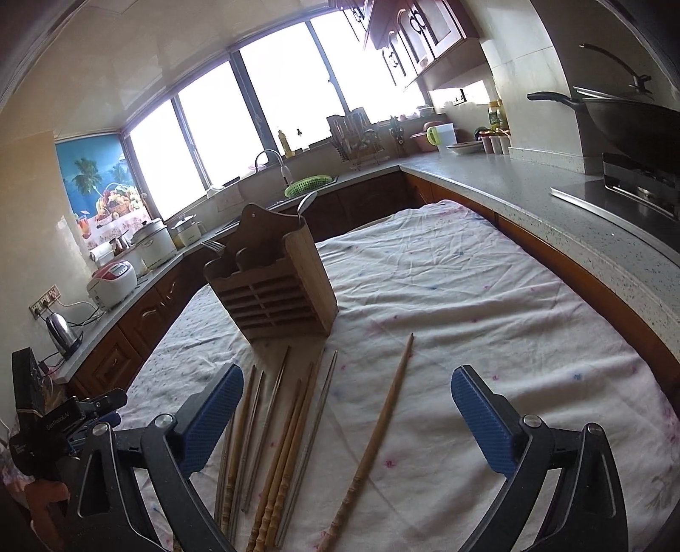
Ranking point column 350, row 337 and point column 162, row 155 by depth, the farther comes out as point column 162, row 155.
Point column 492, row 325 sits 22.6 centimeters from the camera.
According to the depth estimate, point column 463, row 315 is 25.4 centimeters from the camera.
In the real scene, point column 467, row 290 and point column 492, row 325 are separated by 7.0 centimeters, point to point.
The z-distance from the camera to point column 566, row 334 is 17.5 centimeters.
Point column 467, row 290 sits 28.7 centimeters from the camera.
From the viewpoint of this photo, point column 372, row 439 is 17.7 centimeters away.
